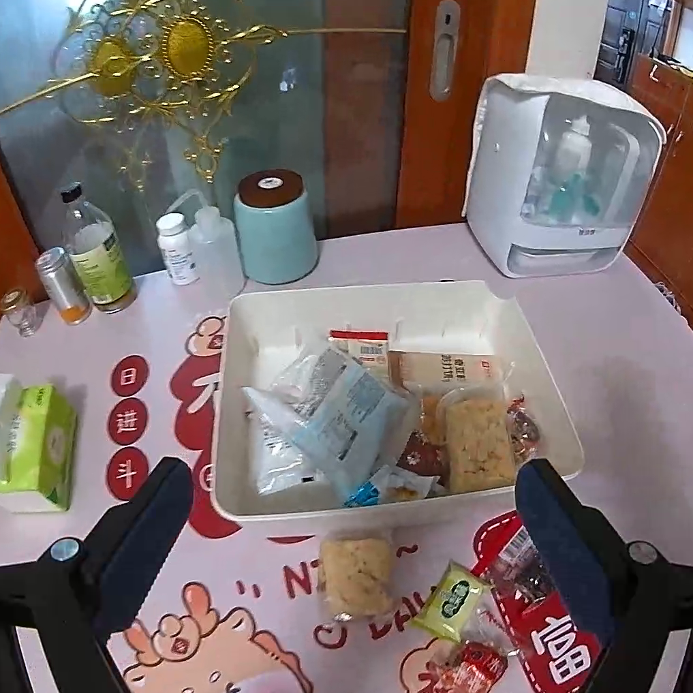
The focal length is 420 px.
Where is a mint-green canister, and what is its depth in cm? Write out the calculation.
Location: (274, 223)
Opposite edges: (238, 234), (312, 219)
Apparent size = sqrt((312 - 238)^2 + (234 - 219)^2) = 76 px
True size: about 9.9 cm
Distance from the camera = focal length * true size / apparent size = 420 * 9.9 / 76 = 54.7 cm
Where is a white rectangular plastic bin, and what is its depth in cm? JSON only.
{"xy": [445, 318], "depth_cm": 50.0}
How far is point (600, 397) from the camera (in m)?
0.465
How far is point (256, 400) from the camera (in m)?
0.346
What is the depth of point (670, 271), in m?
1.648
